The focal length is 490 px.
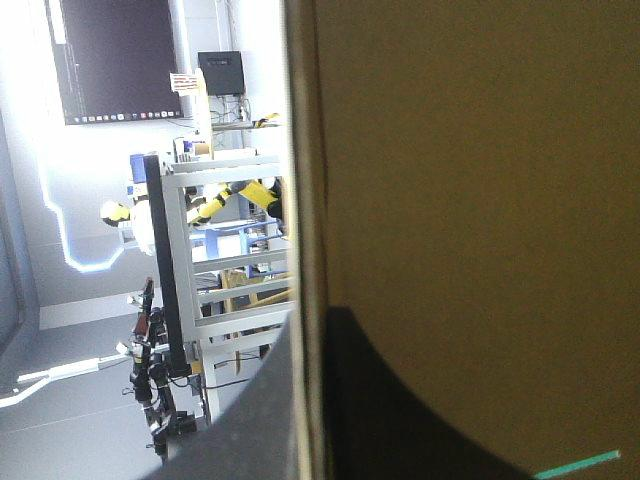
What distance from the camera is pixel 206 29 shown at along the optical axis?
4.943 m

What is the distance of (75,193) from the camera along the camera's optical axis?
469.5 centimetres

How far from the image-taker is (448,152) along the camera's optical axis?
0.166 meters

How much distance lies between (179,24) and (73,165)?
167.9 centimetres

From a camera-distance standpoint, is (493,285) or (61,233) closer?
(493,285)

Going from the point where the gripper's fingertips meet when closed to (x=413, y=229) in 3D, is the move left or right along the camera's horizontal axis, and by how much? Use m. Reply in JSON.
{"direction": "right", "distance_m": 0.031}

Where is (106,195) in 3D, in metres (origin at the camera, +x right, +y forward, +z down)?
(-2.022, 4.793, -0.192)

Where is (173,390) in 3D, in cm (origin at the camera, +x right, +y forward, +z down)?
(-56.3, 196.2, 69.1)

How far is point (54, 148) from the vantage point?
4573 mm

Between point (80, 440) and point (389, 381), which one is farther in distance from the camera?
point (80, 440)

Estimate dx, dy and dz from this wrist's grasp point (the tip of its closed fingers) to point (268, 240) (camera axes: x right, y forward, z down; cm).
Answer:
(-40.8, 405.3, 18.1)

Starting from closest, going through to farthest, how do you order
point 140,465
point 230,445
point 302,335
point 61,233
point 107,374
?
point 230,445, point 302,335, point 140,465, point 107,374, point 61,233

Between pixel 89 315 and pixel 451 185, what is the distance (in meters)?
5.214

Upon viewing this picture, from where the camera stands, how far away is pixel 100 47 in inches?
180.21

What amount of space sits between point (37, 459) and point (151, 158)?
103.54 inches

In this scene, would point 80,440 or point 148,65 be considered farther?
point 148,65

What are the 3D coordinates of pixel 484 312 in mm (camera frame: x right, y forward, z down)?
(59, 176, 34)

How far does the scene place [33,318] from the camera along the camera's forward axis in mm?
4602

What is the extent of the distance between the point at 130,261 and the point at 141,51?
80.41 inches

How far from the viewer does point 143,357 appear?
1.765 metres

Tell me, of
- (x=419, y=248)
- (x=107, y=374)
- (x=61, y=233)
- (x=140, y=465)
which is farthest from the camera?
(x=61, y=233)

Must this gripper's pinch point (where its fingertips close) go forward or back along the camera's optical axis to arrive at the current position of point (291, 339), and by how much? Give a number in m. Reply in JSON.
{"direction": "back", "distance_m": 0.021}

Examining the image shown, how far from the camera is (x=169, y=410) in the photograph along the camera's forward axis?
1.815m

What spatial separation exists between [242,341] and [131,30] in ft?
12.356

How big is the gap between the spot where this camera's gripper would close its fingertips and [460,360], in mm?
77

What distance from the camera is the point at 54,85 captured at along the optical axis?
14.786 feet

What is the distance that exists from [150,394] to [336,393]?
6.243 feet
